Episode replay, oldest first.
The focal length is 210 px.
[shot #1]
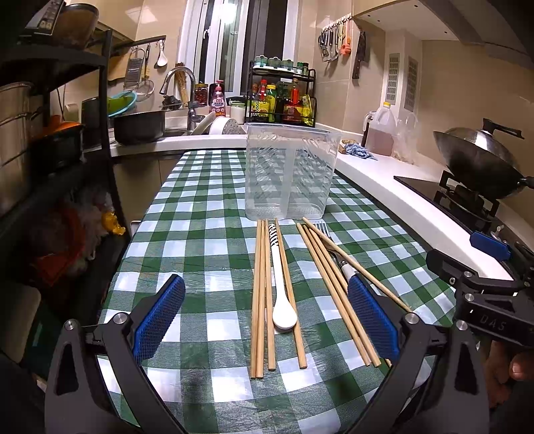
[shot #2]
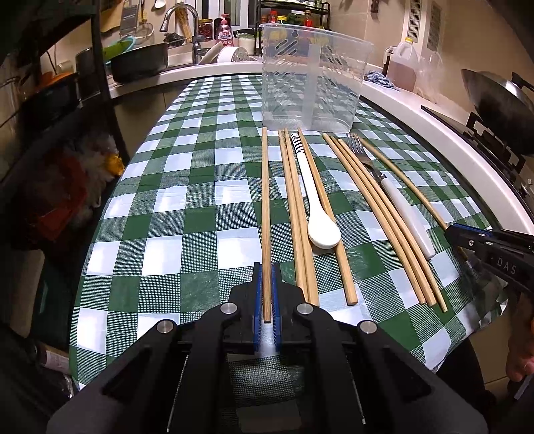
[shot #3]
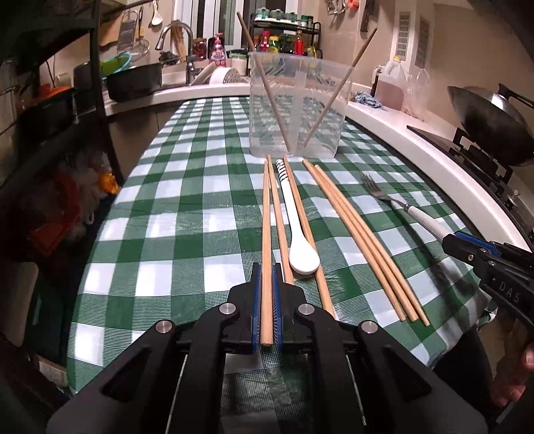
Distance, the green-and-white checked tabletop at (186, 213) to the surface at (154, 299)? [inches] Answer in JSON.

{"value_in": 3.7}

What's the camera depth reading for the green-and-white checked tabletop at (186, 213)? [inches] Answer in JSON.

{"value_in": 7.6}

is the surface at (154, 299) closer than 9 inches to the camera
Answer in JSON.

{"value": true}

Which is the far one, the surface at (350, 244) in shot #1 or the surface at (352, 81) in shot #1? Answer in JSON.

{"value": "surface at (352, 81) in shot #1"}

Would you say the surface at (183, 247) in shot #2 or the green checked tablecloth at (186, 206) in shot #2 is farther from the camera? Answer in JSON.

{"value": "green checked tablecloth at (186, 206) in shot #2"}

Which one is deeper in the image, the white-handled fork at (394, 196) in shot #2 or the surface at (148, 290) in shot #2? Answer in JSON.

{"value": "white-handled fork at (394, 196) in shot #2"}

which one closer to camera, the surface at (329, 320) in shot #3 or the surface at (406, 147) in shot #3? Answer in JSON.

{"value": "surface at (329, 320) in shot #3"}

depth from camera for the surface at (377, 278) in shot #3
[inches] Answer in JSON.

{"value_in": 5.9}

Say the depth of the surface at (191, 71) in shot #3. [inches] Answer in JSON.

{"value_in": 32.3}

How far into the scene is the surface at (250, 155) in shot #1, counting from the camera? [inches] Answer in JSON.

{"value_in": 11.4}

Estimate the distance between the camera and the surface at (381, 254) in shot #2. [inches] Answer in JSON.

{"value_in": 5.4}

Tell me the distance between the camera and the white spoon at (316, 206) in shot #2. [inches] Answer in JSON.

{"value_in": 6.3}

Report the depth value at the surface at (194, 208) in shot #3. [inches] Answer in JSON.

{"value_in": 7.9}

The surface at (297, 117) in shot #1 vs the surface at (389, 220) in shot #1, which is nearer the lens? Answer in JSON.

{"value": "surface at (389, 220) in shot #1"}

